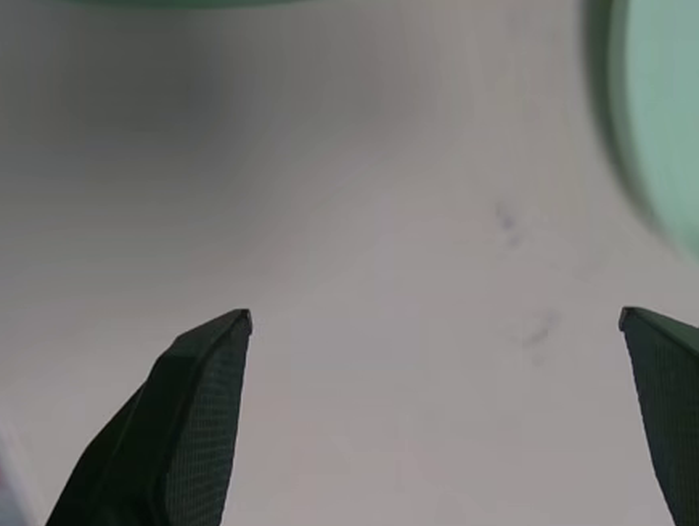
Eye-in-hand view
the spot at (309, 372) range from camera: 21.5 centimeters
the spot at (322, 414) distance from the spot at (524, 142): 12.4 centimeters
the spot at (98, 303) camera range: 19.2 centimeters
viewer distance to the spot at (495, 412): 24.3 centimeters
dist the spot at (495, 412) to the spot at (98, 303): 14.9 centimeters
the spot at (309, 372) / the spot at (492, 166) distance: 10.0 centimeters
the spot at (492, 166) distance from viewpoint: 23.3 centimeters
the spot at (524, 142) camera range: 23.6 centimeters
